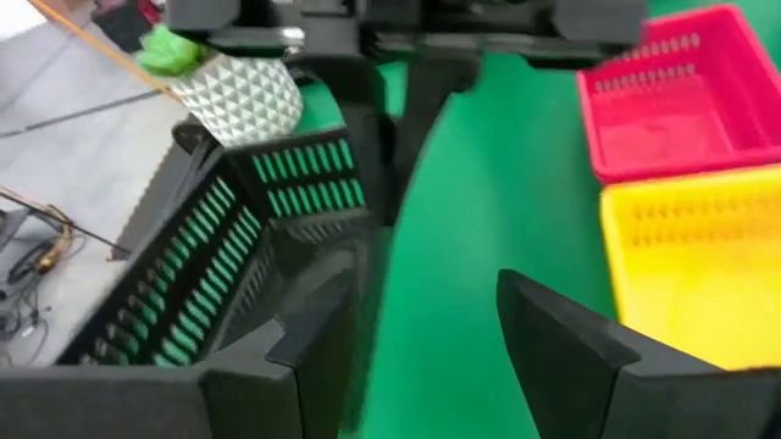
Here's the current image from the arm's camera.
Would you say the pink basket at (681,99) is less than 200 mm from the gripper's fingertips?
No.

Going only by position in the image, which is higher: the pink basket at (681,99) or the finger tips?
The pink basket at (681,99).

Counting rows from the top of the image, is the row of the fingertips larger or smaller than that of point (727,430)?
Smaller.

